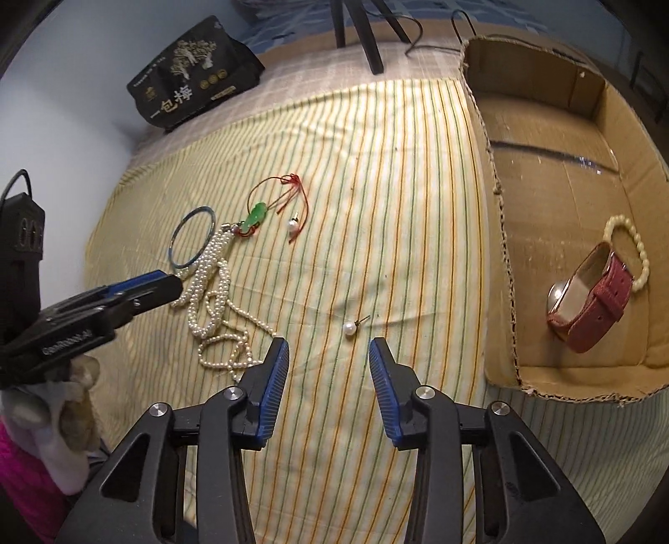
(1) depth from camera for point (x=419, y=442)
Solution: Maybe 6.1 centimeters.
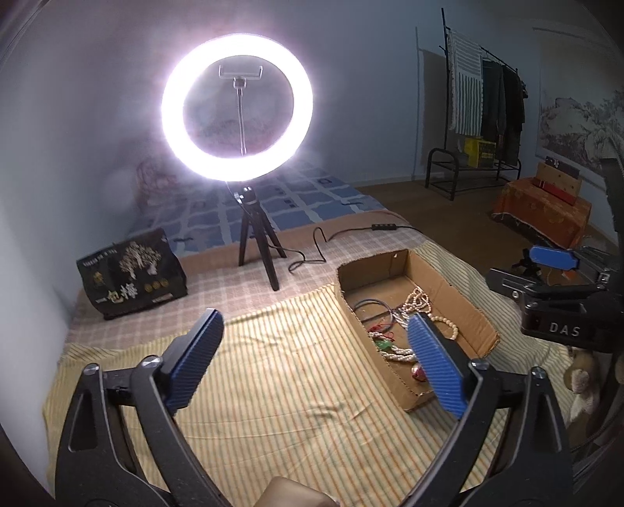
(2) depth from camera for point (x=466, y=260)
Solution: Maybe 105.0 centimeters.
